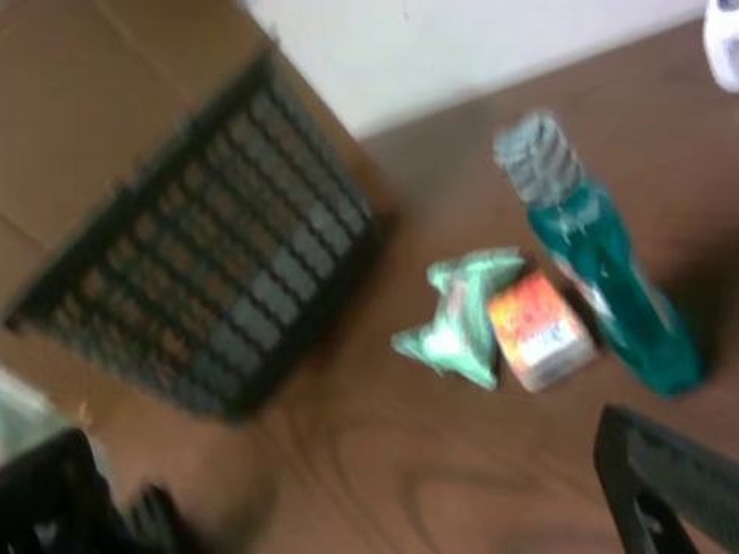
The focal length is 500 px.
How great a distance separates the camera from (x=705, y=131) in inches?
16.42

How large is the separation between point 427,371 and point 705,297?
8.13 inches

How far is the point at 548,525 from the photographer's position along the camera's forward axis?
0.286m

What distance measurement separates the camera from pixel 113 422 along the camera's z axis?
2.888 ft

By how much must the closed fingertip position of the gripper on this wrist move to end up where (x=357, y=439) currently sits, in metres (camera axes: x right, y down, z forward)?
(-0.003, 0.106, 0.339)

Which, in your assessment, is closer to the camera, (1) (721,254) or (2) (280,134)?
(1) (721,254)

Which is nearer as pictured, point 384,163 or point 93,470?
point 93,470

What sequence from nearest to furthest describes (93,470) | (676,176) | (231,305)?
(93,470)
(676,176)
(231,305)

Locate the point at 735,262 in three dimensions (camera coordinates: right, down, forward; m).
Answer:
(0.224, -0.009, 0.323)

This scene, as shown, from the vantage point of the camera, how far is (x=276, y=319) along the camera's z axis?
566mm

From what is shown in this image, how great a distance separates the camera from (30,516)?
0.070 metres

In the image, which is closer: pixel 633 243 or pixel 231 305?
pixel 633 243

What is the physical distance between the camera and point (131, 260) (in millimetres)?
453

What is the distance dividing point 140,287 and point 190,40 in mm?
659

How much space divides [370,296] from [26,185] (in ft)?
2.093

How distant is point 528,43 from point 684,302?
494 millimetres

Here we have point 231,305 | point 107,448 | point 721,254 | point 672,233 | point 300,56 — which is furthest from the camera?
point 300,56

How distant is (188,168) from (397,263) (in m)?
0.257

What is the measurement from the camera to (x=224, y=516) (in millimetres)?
483

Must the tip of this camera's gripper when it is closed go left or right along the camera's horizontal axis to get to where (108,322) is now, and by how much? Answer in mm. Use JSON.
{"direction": "left", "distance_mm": 237}

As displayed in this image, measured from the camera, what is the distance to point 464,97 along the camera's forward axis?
2.716 feet

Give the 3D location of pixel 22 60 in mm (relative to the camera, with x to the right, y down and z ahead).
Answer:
(-573, -358, 774)

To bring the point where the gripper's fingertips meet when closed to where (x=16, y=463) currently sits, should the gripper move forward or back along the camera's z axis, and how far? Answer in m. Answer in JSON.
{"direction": "back", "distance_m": 0.024}

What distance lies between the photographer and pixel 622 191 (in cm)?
43.1

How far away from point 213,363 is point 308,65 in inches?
27.98

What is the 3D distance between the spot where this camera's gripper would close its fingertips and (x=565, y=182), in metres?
0.190

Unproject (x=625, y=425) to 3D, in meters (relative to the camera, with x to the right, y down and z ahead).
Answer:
(0.041, 0.024, 0.084)
